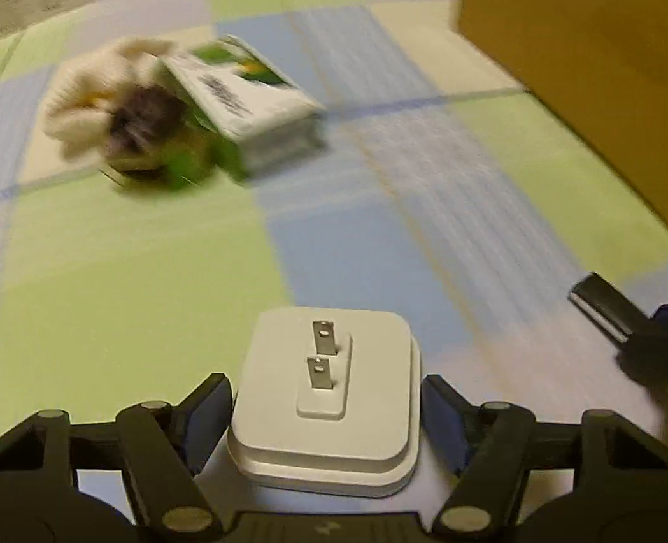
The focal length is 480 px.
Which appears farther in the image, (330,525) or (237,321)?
(237,321)

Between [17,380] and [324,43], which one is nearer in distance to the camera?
[17,380]

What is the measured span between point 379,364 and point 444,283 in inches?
3.07

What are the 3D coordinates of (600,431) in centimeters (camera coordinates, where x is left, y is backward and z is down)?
(-5.3, -8.1, 3.2)

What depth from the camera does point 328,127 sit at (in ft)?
0.933

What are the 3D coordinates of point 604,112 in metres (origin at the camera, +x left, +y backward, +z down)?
(-0.174, -0.260, -0.102)

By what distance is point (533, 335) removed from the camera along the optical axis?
197mm

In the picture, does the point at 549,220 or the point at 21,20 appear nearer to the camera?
the point at 549,220

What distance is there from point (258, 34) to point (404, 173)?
0.203 metres

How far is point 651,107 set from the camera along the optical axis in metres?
0.221

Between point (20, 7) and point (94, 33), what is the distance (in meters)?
0.129

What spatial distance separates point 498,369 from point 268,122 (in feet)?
0.537

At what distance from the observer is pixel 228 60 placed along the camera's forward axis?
274 millimetres

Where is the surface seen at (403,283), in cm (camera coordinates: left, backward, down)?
(-3.1, -21.4, 0.5)

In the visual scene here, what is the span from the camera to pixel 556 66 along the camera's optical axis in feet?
0.931

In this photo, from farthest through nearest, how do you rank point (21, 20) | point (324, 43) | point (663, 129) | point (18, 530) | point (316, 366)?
point (21, 20), point (324, 43), point (663, 129), point (316, 366), point (18, 530)

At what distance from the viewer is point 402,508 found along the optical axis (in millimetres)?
147

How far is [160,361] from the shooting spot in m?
0.186

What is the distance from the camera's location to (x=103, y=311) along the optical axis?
0.199m

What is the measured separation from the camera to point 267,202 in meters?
0.244

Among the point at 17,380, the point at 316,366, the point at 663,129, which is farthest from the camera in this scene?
the point at 663,129

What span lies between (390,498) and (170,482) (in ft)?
0.334

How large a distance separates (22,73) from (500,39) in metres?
0.412
